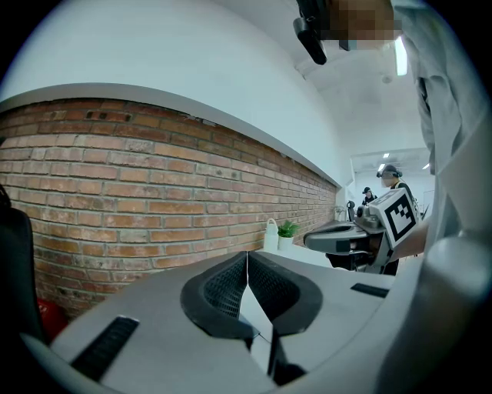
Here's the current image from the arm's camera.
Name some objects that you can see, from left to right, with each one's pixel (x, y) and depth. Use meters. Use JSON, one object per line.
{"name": "white bottle", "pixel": [271, 238], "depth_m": 0.641}
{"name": "green potted plant", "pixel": [287, 231], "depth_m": 0.721}

